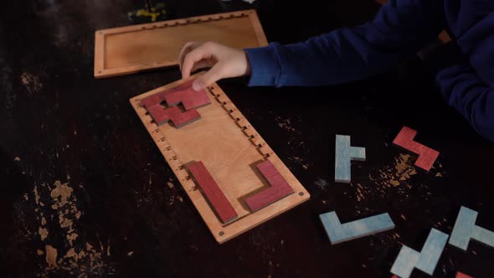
what depth is the teal wooden puzzle piece near (354, 227) at
Report lengths in inches.
29.9
How far does the rectangular wooden tray near (220, 160) lie from the point of view of this shot (inches)?
32.8
What is the direct line distance between the teal wooden puzzle piece near (354, 227) and the dark blue jacket cuff near (264, 65) (inches)?
12.1
For the log: distance between the rectangular wooden tray near (220, 160) and pixel (408, 205) (inches)?
10.9
Pick the farther one: pixel (408, 205) or the dark blue jacket cuff.
dark blue jacket cuff
